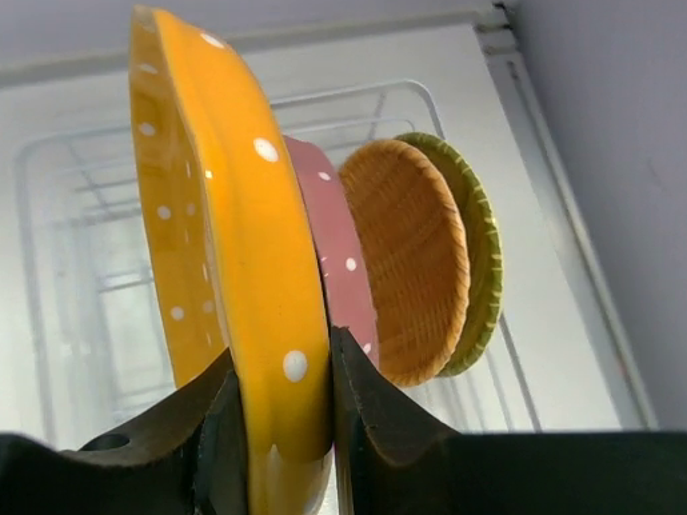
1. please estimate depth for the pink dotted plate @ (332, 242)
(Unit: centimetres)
27.7 cm
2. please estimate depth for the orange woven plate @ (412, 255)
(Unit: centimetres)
37.3 cm
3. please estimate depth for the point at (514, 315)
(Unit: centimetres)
49.6 cm
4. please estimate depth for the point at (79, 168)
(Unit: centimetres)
47.1 cm
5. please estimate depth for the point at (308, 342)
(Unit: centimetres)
12.0 cm
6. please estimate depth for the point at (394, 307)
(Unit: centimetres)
39.3 cm
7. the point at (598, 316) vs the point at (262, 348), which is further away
The point at (598, 316)
